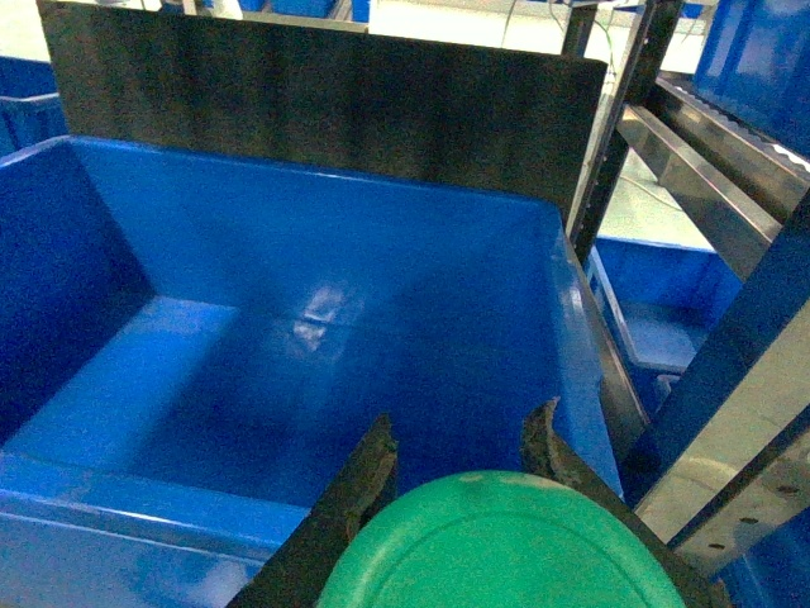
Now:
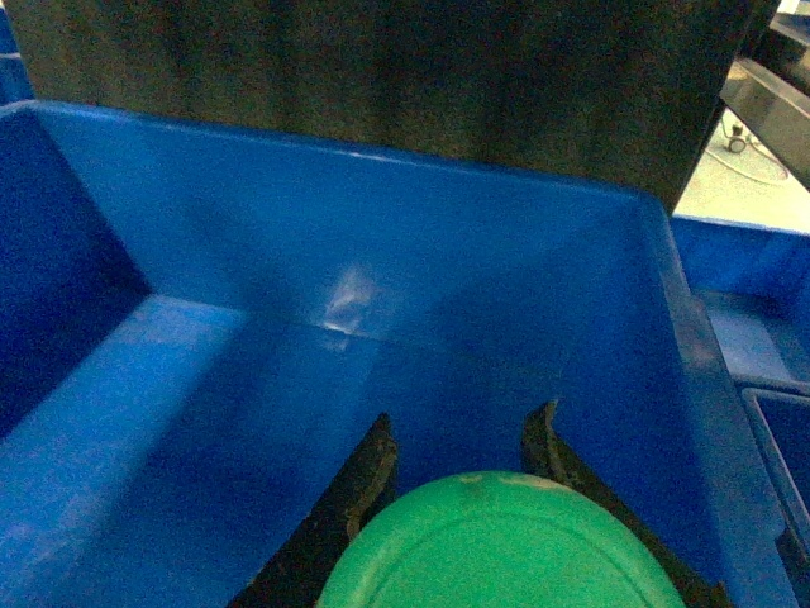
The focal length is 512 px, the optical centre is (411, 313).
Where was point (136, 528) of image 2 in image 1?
[161, 465]
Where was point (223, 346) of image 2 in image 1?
[221, 334]
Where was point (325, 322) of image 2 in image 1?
[307, 313]
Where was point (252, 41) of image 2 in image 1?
[252, 92]
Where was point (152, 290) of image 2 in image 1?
[157, 292]
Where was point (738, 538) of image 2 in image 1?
[571, 383]
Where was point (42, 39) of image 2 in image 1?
[81, 89]
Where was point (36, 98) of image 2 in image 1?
[69, 133]
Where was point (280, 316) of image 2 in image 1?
[267, 310]
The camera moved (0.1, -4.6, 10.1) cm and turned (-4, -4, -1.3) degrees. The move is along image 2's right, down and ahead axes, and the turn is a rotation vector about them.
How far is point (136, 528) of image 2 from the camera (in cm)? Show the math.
Match in image 1: (161, 465)
Lens distortion: small
With the camera's turn undone = (161, 465) rotated by (4, 4, 1.3) degrees = (205, 418)
Parallax in y = 418 − 528 = -110 px
Pixels from centre = 418 − 313 = 105 px
Depth = (focal length × move down − pixels from centre × move ahead) ÷ parallax = (512 × (-4.6) − 105 × 10.1) ÷ (-110) = (-2355.2 − 1060.5) ÷ (-110) = -3415.7 ÷ (-110) = 31.1 cm
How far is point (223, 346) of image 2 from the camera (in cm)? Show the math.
Match in image 1: (221, 334)
Lens distortion: small
With the camera's turn undone = (221, 334) rotated by (4, 4, 1.3) degrees = (261, 294)
Parallax in y = 294 − 346 = -52 px
Pixels from centre = 294 − 313 = -19 px
Depth = (focal length × move down − pixels from centre × move ahead) ÷ parallax = (512 × (-4.6) − (-19) × 10.1) ÷ (-52) = (-2355.2 − (-191.9)) ÷ (-52) = -2163.3 ÷ (-52) = 41.6 cm
